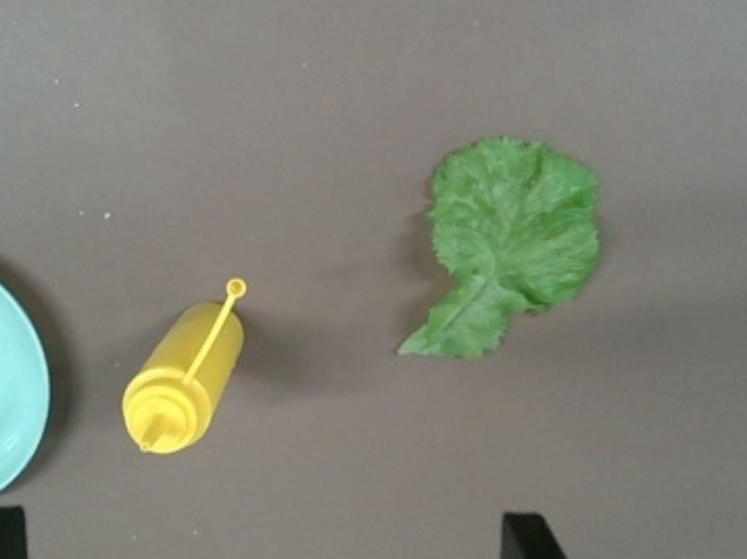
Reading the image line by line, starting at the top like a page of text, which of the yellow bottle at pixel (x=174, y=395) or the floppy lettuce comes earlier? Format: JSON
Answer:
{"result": "the floppy lettuce"}
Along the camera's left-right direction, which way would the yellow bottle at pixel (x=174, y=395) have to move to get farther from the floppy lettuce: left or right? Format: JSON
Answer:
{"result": "left"}
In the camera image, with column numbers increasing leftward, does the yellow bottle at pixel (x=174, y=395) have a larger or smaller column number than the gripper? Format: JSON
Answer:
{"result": "larger"}
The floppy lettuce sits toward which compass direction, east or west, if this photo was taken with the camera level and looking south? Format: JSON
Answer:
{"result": "west"}
